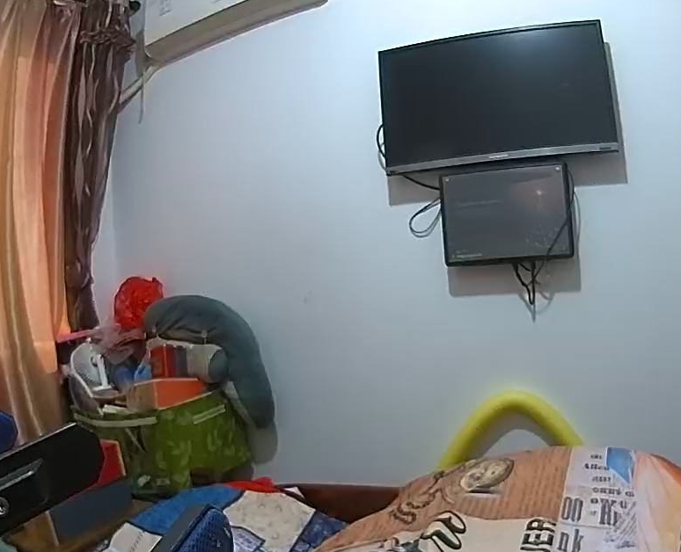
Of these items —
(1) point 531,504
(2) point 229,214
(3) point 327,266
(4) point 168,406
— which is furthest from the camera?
(2) point 229,214

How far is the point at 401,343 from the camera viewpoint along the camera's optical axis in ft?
5.837

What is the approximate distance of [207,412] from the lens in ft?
6.015

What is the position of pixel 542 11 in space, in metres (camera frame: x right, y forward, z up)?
(0.605, 1.562, 0.897)

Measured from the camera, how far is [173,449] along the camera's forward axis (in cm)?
165.8

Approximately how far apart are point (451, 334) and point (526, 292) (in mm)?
276

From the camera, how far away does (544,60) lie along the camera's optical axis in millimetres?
1496

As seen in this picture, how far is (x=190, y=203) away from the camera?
2.163 metres

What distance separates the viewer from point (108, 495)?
3.861ft

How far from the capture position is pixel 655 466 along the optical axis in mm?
736

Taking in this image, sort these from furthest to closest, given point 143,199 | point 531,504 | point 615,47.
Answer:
point 143,199 > point 615,47 > point 531,504

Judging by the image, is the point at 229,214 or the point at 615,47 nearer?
the point at 615,47

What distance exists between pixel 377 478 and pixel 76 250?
1.541 m

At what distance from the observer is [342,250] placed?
1.867 metres

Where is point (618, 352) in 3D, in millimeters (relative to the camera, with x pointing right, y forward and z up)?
(833, 1477, -219)

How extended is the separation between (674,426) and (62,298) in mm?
2310

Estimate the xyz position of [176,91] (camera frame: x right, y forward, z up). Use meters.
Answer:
(-0.738, 2.219, 0.807)

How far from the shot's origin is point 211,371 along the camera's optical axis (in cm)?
187.4

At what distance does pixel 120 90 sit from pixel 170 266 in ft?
3.009

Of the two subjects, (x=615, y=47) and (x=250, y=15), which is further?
(x=250, y=15)

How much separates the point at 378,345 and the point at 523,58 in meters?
1.042

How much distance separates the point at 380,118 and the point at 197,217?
2.725 feet

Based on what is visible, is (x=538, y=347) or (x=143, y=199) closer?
(x=538, y=347)
